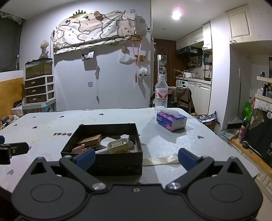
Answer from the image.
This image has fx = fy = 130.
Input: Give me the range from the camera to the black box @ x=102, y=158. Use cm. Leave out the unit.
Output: 26.4
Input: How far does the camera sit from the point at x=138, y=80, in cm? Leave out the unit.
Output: 135.5
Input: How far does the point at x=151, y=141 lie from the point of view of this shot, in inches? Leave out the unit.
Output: 17.6
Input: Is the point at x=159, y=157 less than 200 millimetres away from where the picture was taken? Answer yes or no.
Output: No
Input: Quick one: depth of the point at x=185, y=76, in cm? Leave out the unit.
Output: 273.4
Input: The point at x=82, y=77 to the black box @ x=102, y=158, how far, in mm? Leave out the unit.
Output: 1254
